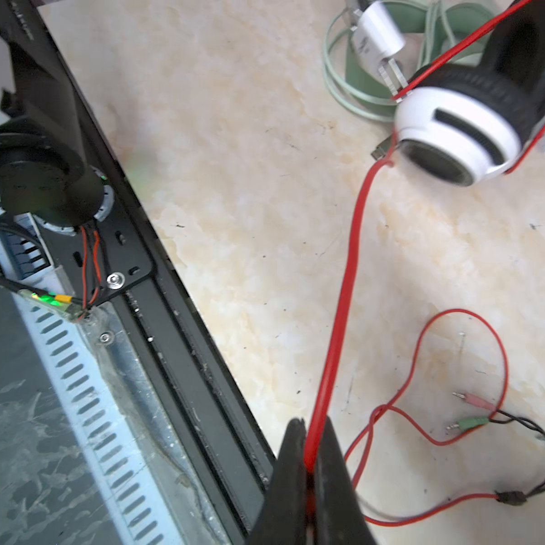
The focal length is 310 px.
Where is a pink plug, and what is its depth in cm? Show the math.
Pixel: (474, 400)
Opposite edges: (456, 392), (495, 410)
Apparent size = sqrt((495 - 456)**2 + (410 - 392)**2) = 43 px
Real size ~ 4.8 cm
Distance from the camera = focal length * real size / apparent size = 310 * 4.8 / 43 = 34.6 cm
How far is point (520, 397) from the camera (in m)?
0.34
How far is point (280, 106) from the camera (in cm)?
38.8
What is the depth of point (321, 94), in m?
0.40
